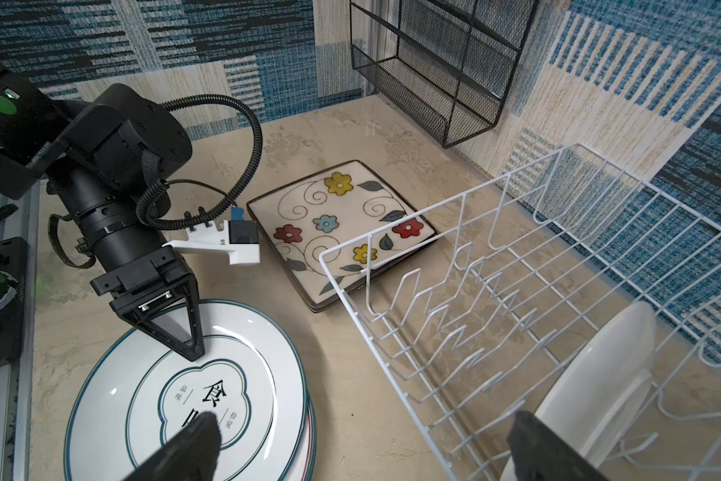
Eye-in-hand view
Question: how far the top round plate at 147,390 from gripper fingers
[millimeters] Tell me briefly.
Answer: About 321mm from the top round plate at 147,390.

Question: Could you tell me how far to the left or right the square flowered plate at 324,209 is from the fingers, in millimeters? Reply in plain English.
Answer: 69mm to the left to line up with the square flowered plate at 324,209.

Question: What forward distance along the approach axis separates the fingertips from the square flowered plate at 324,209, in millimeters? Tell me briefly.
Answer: 396mm.

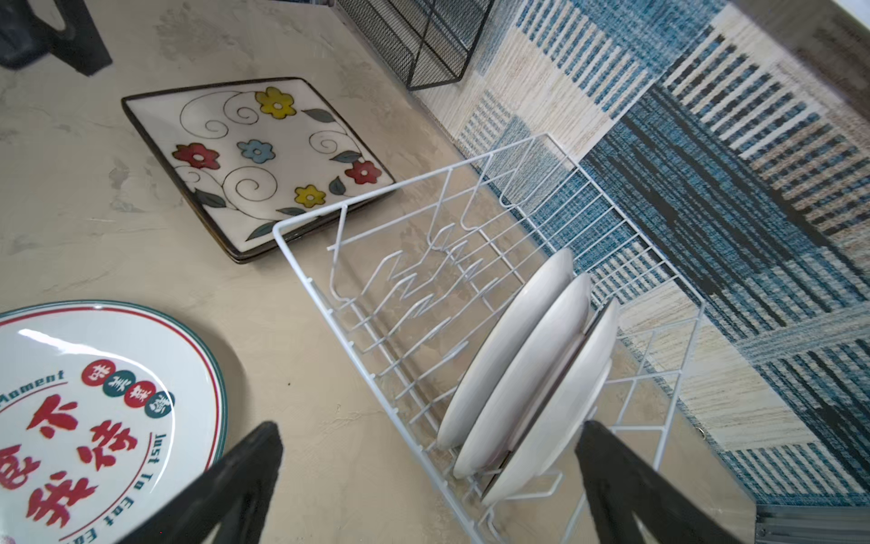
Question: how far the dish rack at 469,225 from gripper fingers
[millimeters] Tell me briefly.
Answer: About 422mm from the dish rack at 469,225.

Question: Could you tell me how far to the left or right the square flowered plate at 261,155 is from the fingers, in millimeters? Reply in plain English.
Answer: 201mm to the left to line up with the square flowered plate at 261,155.

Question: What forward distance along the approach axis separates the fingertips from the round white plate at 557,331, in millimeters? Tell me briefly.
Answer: 107mm.

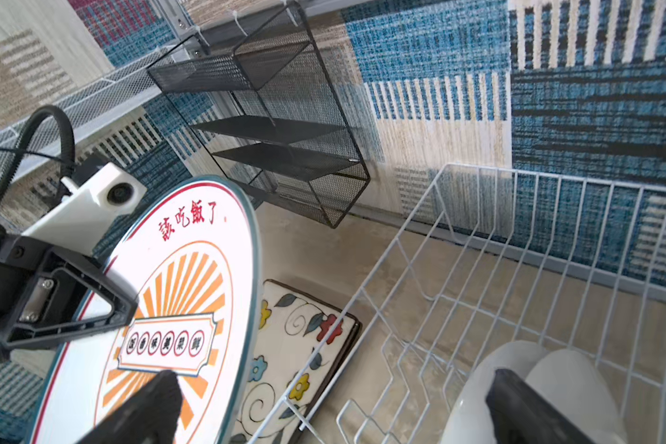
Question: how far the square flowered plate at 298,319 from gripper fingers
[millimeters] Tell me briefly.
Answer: About 426mm from the square flowered plate at 298,319.

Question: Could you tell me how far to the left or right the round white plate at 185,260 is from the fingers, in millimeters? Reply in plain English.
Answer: 102mm to the left to line up with the round white plate at 185,260.

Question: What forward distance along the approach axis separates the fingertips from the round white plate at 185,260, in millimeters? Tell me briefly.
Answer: 113mm.

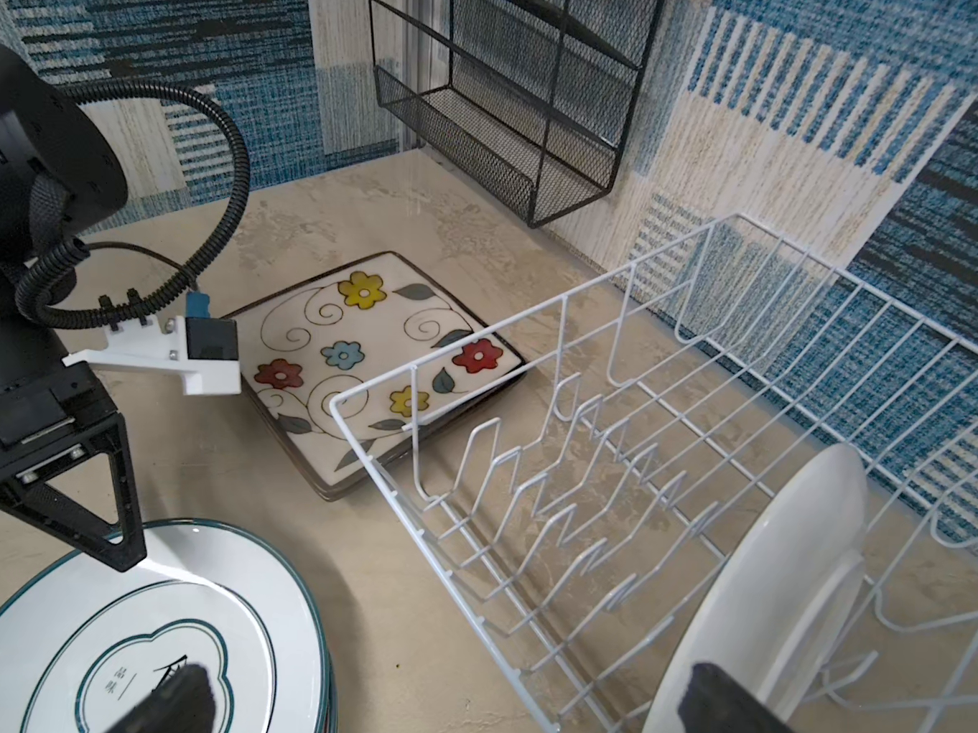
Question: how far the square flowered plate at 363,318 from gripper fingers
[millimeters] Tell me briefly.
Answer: About 419mm from the square flowered plate at 363,318.

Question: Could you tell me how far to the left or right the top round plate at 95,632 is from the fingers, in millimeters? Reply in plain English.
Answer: 222mm to the left to line up with the top round plate at 95,632.

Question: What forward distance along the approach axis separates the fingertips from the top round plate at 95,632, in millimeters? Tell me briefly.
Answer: 151mm.

